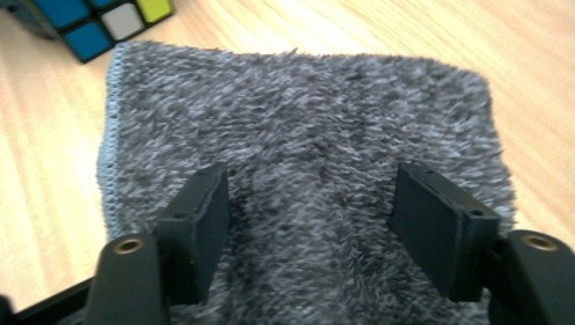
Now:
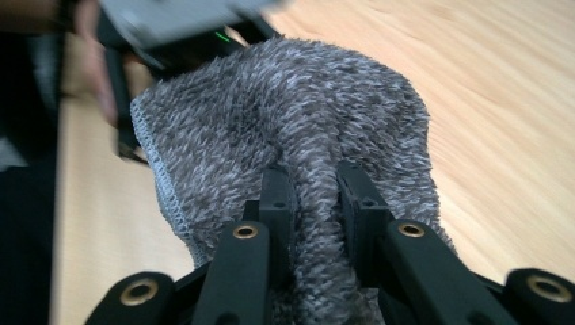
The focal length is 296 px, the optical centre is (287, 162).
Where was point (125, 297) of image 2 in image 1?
on the gripper
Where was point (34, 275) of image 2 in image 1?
out of view
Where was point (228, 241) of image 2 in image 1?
on the gripper
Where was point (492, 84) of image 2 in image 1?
out of view
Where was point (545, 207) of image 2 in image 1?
[458, 31]
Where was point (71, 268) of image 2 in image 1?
out of view
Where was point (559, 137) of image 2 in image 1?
out of view
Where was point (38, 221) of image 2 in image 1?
out of view
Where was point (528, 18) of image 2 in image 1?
out of view
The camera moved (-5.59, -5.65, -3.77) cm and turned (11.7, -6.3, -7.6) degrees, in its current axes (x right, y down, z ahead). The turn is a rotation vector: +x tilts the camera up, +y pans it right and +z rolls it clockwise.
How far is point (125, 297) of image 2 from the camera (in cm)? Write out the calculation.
Match in image 1: it moves with the camera, so can't triangulate
Estimated depth ≈ 5.4 cm
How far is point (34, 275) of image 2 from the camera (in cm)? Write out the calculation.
Match in image 1: out of view, so can't triangulate
Estimated depth ≈ 21.2 cm
